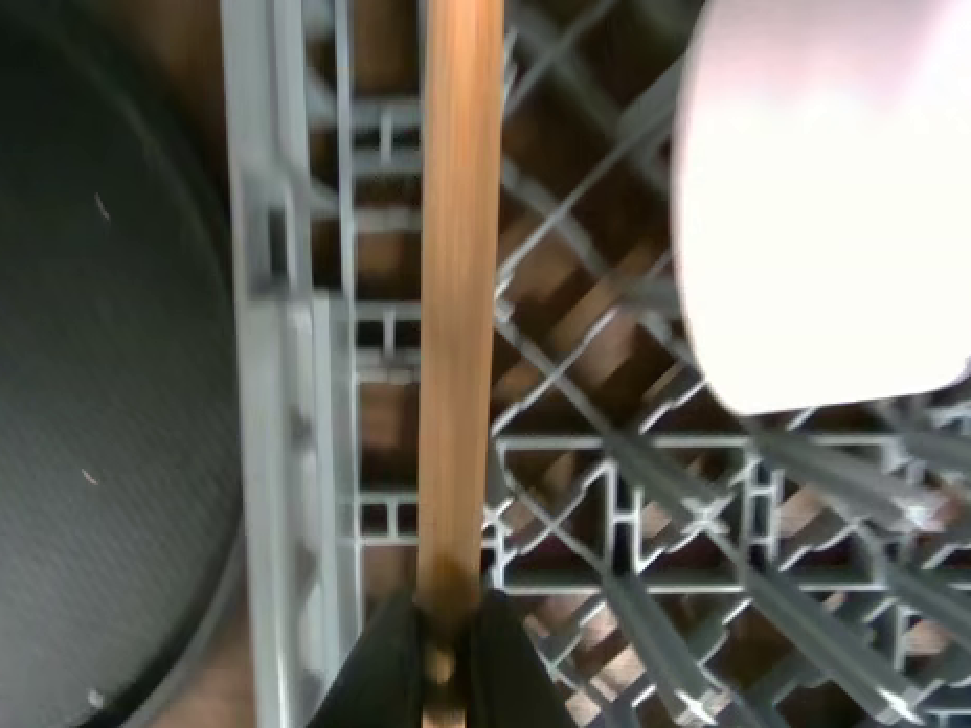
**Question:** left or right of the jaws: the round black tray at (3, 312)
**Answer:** Left

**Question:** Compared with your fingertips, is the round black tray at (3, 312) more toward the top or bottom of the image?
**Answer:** Top

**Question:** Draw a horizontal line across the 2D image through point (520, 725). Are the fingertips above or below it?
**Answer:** Above

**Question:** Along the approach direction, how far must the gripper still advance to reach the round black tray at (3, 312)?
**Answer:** 17.3cm

